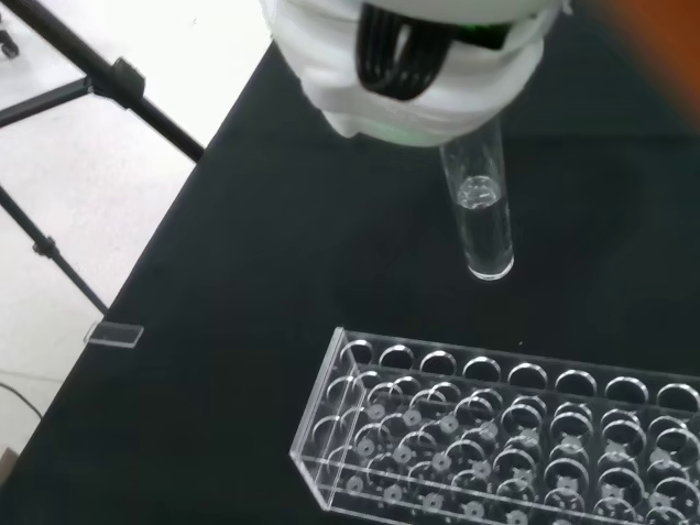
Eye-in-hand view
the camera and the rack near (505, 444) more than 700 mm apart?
no
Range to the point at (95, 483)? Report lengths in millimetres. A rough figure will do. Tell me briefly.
Looks like 483 mm.
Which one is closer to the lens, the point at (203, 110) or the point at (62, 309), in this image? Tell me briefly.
The nearer one is the point at (62, 309).
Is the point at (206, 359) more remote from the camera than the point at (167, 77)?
no
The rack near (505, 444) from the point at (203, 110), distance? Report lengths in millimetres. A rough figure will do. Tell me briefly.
Just about 1953 mm.
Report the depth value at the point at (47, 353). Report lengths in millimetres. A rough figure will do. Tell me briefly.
The point at (47, 353) sits about 1748 mm away.
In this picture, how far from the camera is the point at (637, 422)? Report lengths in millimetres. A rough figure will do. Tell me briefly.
I'd say 415 mm.
